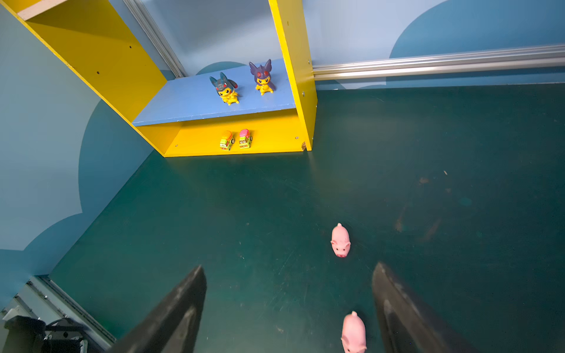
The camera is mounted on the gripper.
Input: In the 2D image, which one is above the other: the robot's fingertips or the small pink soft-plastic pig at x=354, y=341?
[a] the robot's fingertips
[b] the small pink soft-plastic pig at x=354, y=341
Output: a
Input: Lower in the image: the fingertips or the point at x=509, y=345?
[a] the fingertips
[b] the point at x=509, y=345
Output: b
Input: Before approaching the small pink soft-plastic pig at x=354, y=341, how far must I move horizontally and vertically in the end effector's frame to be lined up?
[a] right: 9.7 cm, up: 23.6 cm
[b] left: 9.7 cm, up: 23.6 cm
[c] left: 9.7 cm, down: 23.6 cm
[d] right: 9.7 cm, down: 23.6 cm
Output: d
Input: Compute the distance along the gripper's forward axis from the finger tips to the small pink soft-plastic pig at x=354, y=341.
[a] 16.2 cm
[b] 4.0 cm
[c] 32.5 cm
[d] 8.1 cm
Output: d
